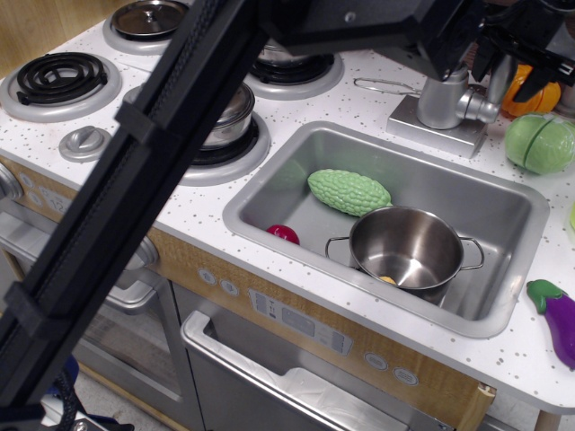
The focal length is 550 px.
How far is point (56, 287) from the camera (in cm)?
18.2
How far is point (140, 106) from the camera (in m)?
0.182
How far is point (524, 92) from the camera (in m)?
0.490
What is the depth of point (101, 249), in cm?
18.3
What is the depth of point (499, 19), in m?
0.458
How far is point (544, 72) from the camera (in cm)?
46.0
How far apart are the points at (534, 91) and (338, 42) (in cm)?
36.9
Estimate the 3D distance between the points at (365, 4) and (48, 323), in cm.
14.7
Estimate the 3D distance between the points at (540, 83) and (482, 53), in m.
0.056
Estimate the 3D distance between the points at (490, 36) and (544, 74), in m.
0.055
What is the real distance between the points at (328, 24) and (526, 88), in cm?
36.9
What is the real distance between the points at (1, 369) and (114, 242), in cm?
5.8
